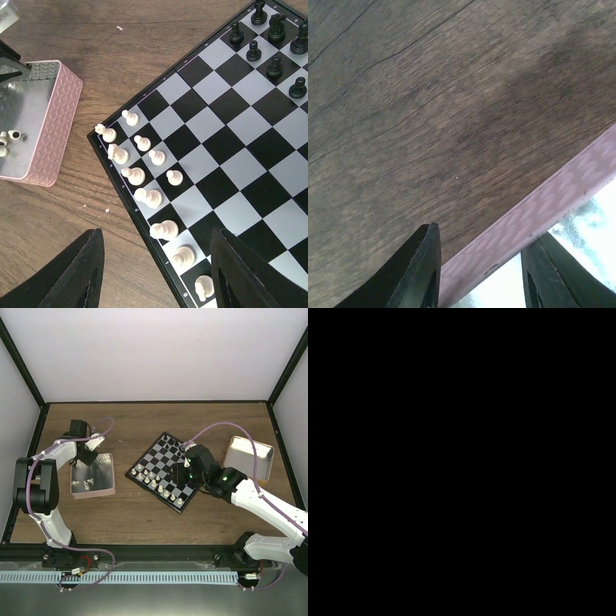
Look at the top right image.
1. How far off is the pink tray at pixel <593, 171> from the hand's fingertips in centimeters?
4 centimeters
